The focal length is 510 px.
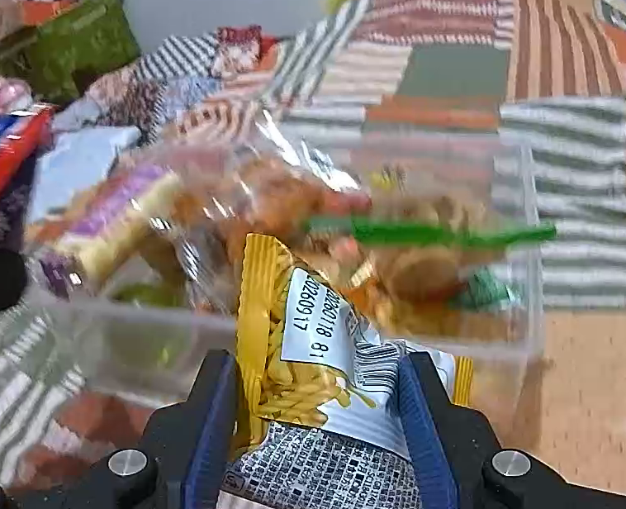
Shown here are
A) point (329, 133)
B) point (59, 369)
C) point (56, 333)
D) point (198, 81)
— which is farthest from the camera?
point (198, 81)

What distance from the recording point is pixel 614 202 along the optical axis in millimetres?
349

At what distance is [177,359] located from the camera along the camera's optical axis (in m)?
0.244

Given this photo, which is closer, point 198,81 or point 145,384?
point 145,384

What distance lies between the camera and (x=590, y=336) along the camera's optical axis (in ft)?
0.794

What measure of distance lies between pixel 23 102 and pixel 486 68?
1.001 meters

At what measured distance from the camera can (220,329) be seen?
211 mm

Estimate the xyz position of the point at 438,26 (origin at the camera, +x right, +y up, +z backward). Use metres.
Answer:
(0.146, 0.262, -0.537)

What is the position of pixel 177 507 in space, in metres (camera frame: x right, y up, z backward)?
(-0.020, -0.038, -0.069)

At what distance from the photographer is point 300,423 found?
0.364 ft

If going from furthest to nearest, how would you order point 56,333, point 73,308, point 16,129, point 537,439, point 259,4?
point 259,4, point 56,333, point 73,308, point 537,439, point 16,129

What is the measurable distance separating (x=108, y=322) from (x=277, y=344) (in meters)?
0.148

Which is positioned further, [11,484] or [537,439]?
[11,484]

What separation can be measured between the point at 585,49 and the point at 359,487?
0.530 metres

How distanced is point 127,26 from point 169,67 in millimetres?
882

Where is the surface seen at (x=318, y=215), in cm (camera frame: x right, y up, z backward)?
(0.3, 2.0, -26.3)

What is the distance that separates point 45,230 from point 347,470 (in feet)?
1.442

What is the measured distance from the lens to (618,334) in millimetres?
237

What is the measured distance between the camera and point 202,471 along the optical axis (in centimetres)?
7.8

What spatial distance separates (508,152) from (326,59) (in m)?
0.343

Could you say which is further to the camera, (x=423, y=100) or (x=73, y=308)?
(x=423, y=100)

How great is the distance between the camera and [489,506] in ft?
0.228

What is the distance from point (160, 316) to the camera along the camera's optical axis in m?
0.220
